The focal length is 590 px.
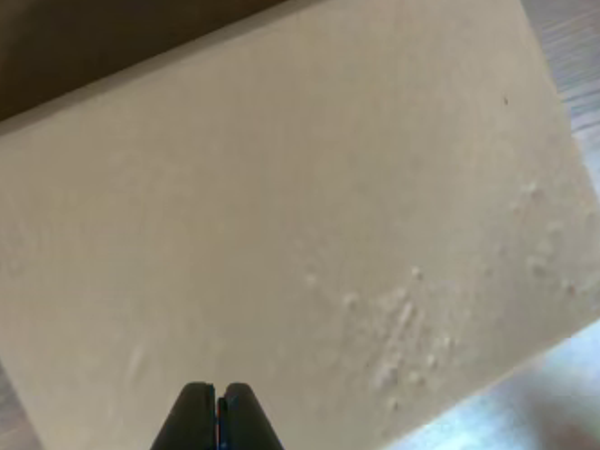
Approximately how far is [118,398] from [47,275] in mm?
41

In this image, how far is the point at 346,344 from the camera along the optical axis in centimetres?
18.7

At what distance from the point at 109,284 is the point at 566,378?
1.209 feet

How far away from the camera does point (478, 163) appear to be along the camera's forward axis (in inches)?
7.94

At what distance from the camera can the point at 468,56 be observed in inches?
7.93

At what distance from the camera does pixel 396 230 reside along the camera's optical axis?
193mm

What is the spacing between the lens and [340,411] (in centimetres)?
18.7

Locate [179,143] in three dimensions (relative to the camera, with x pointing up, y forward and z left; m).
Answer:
(0.024, 0.173, 0.036)

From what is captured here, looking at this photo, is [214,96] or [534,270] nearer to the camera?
[214,96]

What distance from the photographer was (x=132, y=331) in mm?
168

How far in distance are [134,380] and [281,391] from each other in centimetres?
4.4

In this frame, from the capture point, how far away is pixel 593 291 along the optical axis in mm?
215

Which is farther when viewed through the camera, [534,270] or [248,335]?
[534,270]

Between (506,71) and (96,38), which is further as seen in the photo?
(96,38)

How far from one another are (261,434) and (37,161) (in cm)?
11.6

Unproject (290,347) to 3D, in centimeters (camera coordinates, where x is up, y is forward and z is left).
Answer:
(-3.7, 18.1, 0.4)

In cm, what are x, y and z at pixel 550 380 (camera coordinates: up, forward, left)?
(-10.6, 42.8, -16.9)

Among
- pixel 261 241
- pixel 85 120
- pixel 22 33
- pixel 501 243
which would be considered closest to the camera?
pixel 85 120

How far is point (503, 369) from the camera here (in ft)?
0.671

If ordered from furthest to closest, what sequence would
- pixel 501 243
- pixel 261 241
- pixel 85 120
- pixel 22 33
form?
pixel 22 33 > pixel 501 243 > pixel 261 241 > pixel 85 120

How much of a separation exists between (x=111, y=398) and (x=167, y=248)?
0.046m

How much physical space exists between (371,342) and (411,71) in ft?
0.290

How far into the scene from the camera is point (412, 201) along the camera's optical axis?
19.5cm
